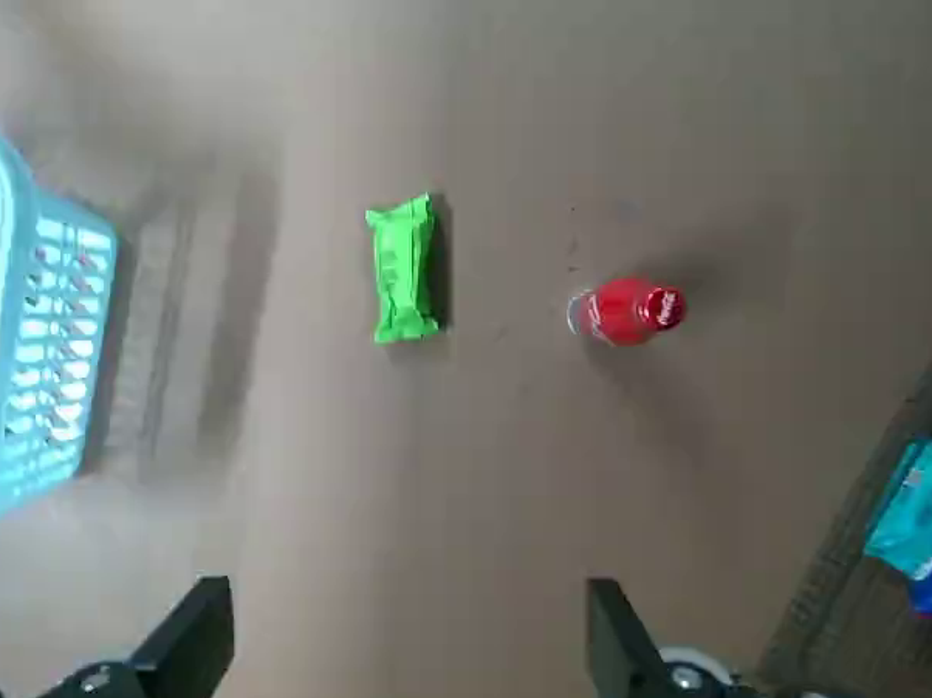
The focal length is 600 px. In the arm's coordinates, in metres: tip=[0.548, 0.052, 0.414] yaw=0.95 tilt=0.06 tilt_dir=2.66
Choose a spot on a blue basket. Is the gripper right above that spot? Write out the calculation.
Blue basket: at (33, 256)
Spot straight below the gripper: (443, 409)
Error right in the picture ≈ -0.285 m
Error up in the picture ≈ 0.126 m
Picture right, in the arm's axes = (cos(yaw), sin(yaw)) = (cos(0.95), sin(0.95)) = (0.582, 0.813)
Picture up, in the arm's axes = (-sin(yaw), cos(yaw)) = (-0.813, 0.582)
Move = error right · picture right + error up · picture up = -0.285 · (0.582, 0.813) + 0.126 · (-0.813, 0.582) = (-0.268, -0.158) m
Target = tip + move = (0.548, 0.052) + (-0.268, -0.158) = (0.280, -0.106) m
Length of the move = √((-0.268)² + (-0.158)²) = 0.311 m
Lined up (within 0.02 m)? 0.311 ≥ 0.02, so no
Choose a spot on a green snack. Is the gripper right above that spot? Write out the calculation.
Green snack: at (404, 228)
Spot straight below the gripper: (443, 409)
Error right in the picture ≈ -0.032 m
Error up in the picture ≈ 0.162 m
Picture right, in the arm's axes = (cos(yaw), sin(yaw)) = (cos(0.95), sin(0.95)) = (0.582, 0.813)
Picture up, in the arm's axes = (-sin(yaw), cos(yaw)) = (-0.813, 0.582)
Move = error right · picture right + error up · picture up = -0.032 · (0.582, 0.813) + 0.162 · (-0.813, 0.582) = (-0.150, 0.068) m
Target = tip + move = (0.548, 0.052) + (-0.150, 0.068) = (0.398, 0.120) m
Length of the move = √((-0.150)² + 0.068²) = 0.165 m
Lined up (within 0.02 m)? 0.165 ≥ 0.02, so no
